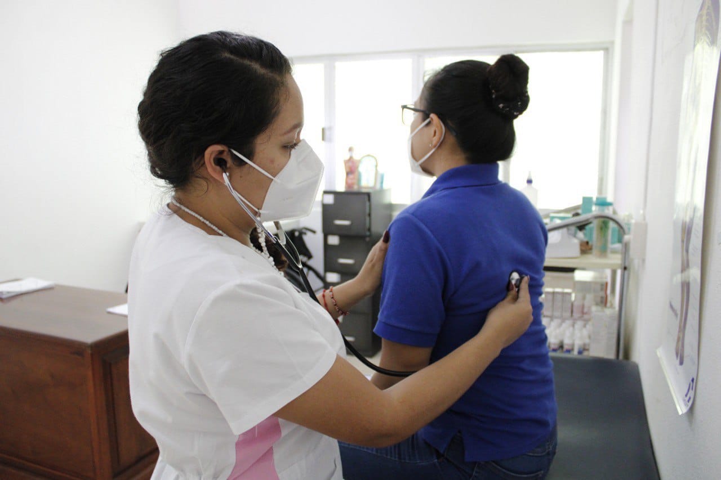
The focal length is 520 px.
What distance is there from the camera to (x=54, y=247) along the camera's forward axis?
333 centimetres

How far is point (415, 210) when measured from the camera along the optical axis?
1.01 m

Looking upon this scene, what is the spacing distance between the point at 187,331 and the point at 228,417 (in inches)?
4.9

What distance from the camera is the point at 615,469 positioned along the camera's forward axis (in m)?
1.21

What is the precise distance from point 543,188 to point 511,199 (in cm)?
298

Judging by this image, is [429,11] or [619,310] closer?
[619,310]

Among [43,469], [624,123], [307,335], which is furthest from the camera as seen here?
[624,123]

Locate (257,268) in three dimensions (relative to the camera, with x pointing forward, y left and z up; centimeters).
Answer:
(76, 15, -4)

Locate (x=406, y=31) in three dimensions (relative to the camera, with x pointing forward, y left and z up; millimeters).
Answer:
(3992, -351, 1596)

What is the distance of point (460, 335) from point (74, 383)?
1.33m

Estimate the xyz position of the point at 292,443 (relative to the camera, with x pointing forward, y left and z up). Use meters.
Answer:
(0.83, 0.11, -0.32)

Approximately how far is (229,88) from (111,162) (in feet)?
11.2

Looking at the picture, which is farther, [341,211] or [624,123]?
[341,211]

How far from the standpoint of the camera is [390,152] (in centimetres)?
424

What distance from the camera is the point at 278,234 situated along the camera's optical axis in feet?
3.30

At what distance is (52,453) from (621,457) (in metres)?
1.78

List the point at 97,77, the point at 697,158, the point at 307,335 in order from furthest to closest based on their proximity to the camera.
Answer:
1. the point at 97,77
2. the point at 697,158
3. the point at 307,335

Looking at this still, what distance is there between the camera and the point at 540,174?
12.8 ft

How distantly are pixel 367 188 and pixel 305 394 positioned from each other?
335cm

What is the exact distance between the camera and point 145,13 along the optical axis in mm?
4043

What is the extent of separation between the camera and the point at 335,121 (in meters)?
4.37

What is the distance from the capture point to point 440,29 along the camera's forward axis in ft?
12.8
